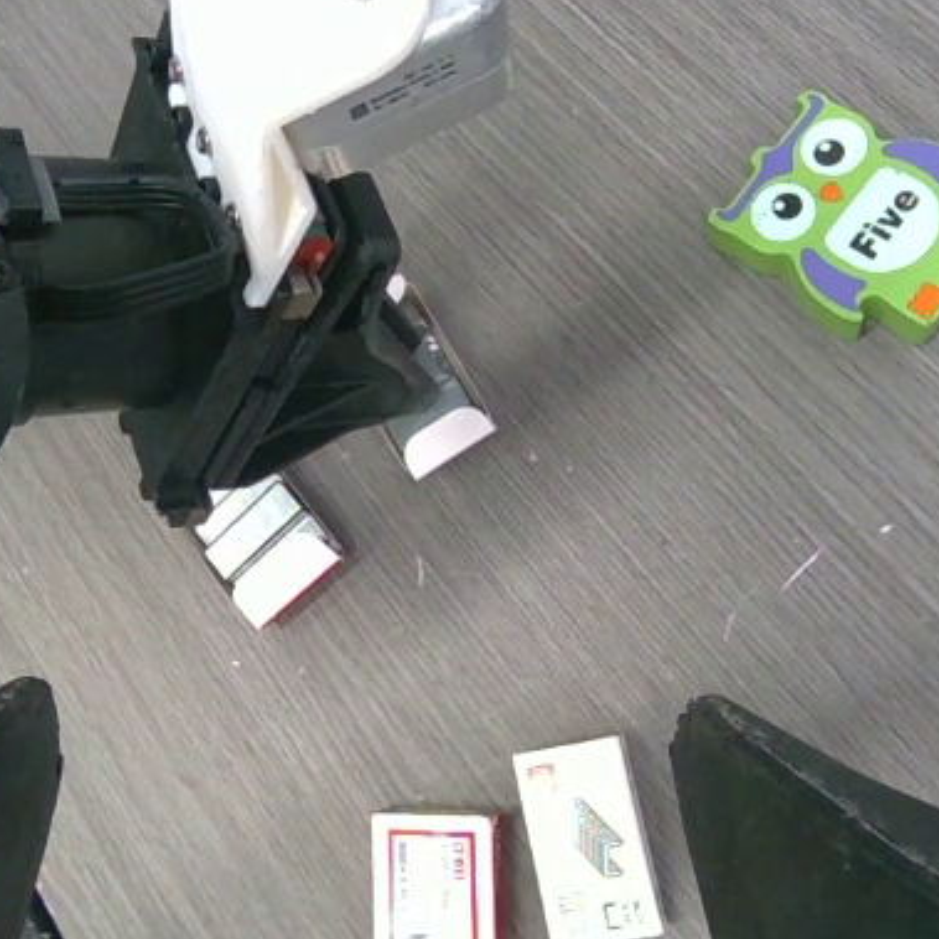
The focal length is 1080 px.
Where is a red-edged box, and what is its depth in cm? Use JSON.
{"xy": [437, 848], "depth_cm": 31.7}
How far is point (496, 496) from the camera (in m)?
0.338
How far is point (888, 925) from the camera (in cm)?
6.1
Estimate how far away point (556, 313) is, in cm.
33.9
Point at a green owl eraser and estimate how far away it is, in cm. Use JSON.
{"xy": [851, 216], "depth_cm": 30.0}
